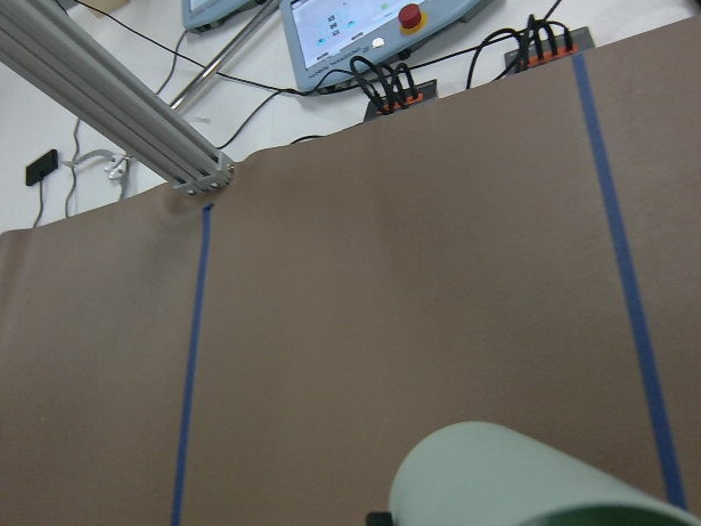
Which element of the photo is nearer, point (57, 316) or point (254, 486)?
point (254, 486)

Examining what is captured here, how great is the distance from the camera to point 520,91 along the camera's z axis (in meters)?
0.48

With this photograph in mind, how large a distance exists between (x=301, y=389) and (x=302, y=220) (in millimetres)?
169

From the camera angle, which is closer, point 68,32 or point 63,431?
point 68,32

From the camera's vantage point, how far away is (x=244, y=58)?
0.84 m

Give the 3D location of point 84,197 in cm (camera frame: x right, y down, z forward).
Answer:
(-44.8, -11.0, 88.7)

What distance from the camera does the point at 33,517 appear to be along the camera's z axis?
53.5 cm

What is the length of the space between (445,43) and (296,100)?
220mm

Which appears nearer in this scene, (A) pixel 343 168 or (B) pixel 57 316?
(A) pixel 343 168

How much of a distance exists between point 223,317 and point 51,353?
0.24 m

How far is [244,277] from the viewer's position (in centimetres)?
53.7

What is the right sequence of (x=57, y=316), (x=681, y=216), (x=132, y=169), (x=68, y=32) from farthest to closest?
(x=132, y=169) > (x=57, y=316) > (x=68, y=32) > (x=681, y=216)

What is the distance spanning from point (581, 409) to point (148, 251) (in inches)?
18.87

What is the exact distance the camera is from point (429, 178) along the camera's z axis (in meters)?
0.49

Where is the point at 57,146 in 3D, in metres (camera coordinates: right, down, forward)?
(-0.551, -0.219, 0.987)

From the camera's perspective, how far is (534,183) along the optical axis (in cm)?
44.4

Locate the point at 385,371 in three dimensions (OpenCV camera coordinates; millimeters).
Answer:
(29, 90, 437)

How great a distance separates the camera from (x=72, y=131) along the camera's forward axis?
3.226 ft

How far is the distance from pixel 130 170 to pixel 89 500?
1.720 ft

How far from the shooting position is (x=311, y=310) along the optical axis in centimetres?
48.9

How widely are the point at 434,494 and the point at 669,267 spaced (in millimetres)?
303

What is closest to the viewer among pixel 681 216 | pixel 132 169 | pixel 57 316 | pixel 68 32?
pixel 681 216

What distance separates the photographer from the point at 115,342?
1.901ft
